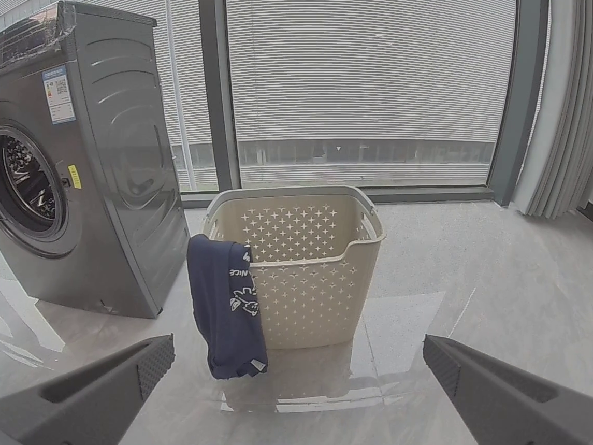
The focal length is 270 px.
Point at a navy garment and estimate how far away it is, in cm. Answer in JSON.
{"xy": [223, 293], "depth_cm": 46.4}
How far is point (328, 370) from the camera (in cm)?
59.6
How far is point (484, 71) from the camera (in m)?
1.094
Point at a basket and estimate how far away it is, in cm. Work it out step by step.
Position in the image: (313, 241)
Edges: (291, 187), (298, 347)
Size in the image = √((298 − 291)² + (347 − 187)²) = 160 px
Actual size ≈ 41.3 cm
Depth = focal length × actual size / size in the image = 270 × 41.3 / 160 = 69.7 cm
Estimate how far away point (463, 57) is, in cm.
107.1
